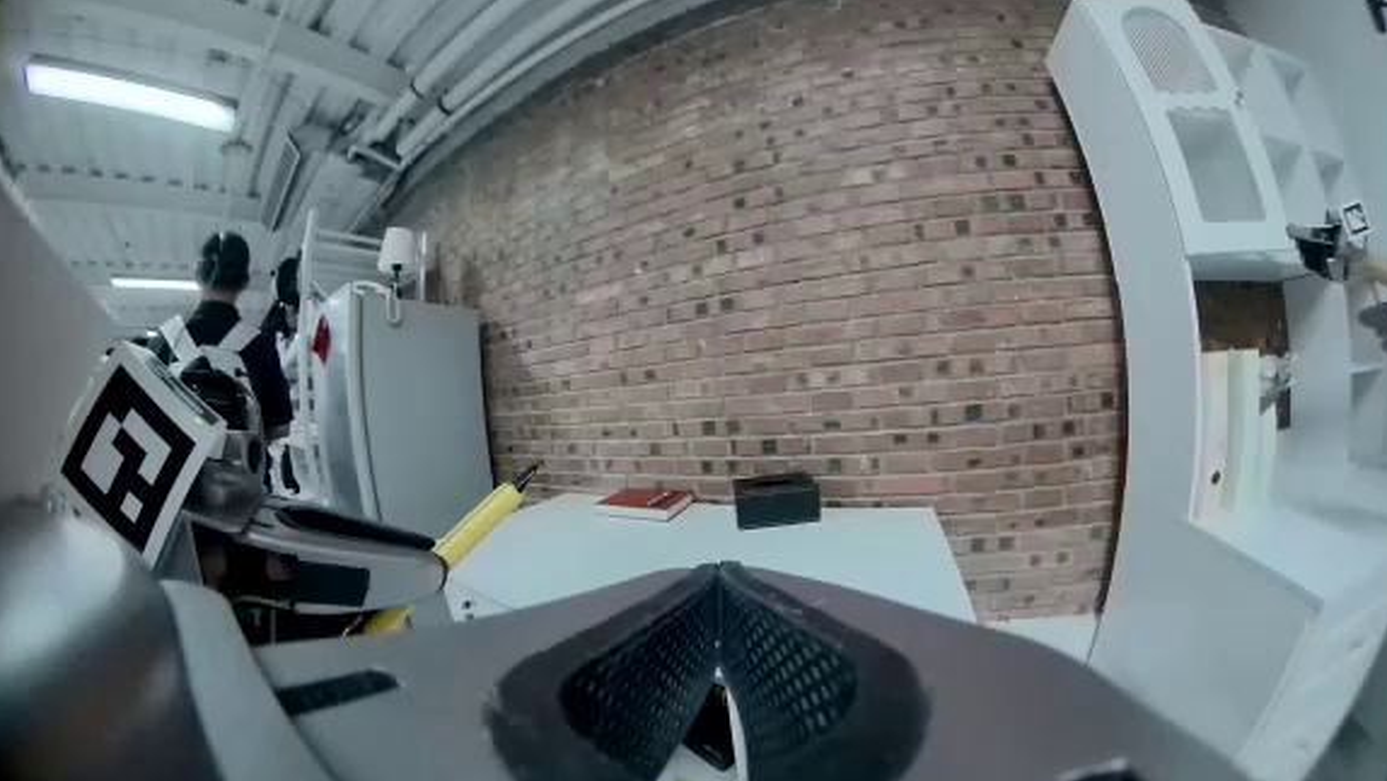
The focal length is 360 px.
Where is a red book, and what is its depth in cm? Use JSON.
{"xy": [631, 504], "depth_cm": 97.1}
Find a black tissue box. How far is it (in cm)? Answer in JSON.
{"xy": [764, 499], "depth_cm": 81.3}
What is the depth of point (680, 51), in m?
1.035
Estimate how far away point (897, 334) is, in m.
0.850
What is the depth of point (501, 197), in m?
1.359
